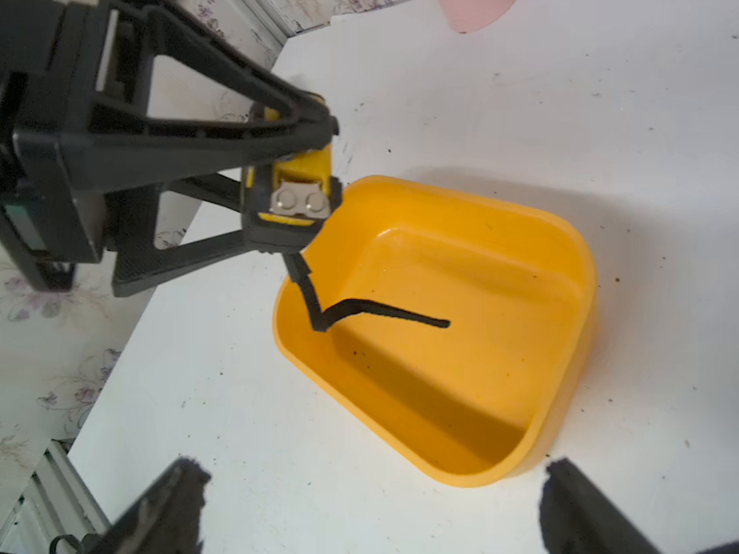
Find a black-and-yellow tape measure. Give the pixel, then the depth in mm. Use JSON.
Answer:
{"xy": [297, 165], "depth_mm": 166}

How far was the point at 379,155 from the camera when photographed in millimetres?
496

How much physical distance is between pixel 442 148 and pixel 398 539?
317mm

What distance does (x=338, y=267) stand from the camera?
0.436 meters

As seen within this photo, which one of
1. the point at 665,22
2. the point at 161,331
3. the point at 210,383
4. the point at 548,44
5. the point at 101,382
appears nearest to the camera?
the point at 665,22

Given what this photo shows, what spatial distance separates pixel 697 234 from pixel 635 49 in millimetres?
171

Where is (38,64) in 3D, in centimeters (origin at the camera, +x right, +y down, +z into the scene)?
(-8.7, -5.2, 11.0)

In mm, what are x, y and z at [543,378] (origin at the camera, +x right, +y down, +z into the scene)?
(115, 61, 306)

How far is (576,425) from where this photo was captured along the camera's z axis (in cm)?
28.7

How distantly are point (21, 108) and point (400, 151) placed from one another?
0.402m

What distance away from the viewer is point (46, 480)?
0.615 metres

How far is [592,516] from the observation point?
0.265ft

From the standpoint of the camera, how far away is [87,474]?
22.37 inches

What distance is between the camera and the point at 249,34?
2.488ft

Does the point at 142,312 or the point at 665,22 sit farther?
the point at 142,312

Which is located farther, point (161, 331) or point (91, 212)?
point (161, 331)

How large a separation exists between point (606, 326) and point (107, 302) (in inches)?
25.89

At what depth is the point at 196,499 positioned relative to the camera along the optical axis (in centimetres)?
9.8
